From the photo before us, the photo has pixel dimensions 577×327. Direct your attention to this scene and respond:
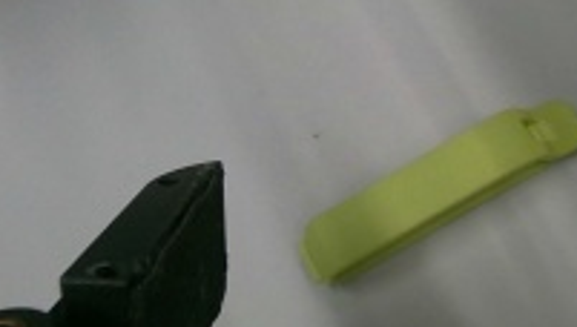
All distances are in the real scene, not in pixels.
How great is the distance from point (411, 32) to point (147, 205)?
9.4 centimetres

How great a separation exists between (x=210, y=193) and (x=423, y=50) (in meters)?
0.08

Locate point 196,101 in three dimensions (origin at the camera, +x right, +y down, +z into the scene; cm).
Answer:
(-2.4, -1.6, 16.8)

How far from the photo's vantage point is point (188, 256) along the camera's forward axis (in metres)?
0.08

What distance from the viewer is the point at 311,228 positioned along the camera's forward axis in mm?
135

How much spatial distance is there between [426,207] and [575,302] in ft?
0.12

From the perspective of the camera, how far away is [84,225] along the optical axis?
0.17 metres

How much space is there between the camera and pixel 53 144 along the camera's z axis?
176 millimetres

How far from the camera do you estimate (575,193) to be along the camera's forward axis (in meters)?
0.13

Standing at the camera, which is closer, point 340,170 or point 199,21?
point 340,170

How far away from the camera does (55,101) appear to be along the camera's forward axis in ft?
0.59

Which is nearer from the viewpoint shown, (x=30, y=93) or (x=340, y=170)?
(x=340, y=170)

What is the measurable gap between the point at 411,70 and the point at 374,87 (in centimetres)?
1.0

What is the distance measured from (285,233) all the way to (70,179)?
62mm

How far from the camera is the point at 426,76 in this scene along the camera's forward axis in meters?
0.15

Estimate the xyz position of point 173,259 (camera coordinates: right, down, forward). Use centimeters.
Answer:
(-1.4, 1.2, 7.8)

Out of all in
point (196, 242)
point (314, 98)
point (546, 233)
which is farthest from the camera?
point (314, 98)

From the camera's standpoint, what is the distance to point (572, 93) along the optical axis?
0.14 meters

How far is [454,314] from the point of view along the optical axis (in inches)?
5.16

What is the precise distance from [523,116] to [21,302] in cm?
12.9

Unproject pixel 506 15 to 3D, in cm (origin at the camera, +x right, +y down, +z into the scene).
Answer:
(5.5, -3.7, 15.1)

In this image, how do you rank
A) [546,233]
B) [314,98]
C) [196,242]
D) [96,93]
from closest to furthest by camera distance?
[196,242], [546,233], [314,98], [96,93]

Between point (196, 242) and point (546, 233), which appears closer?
point (196, 242)
